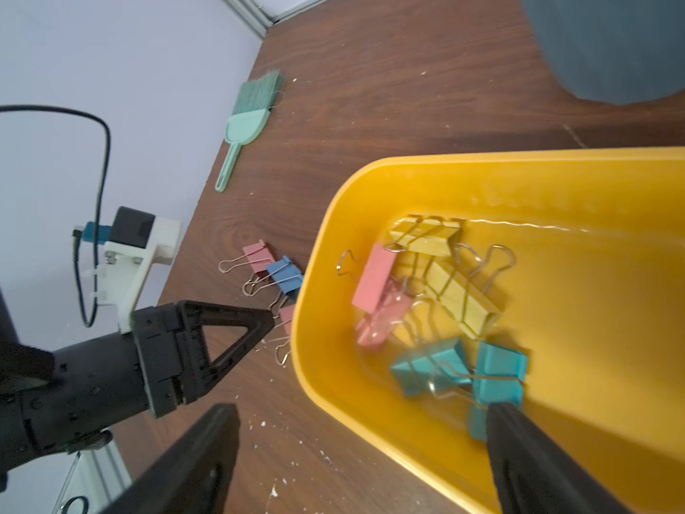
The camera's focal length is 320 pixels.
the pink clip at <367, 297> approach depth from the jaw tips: 151 millimetres
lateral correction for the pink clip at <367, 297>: right
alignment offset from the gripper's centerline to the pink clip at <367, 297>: right 13 millimetres / down 65 millimetres
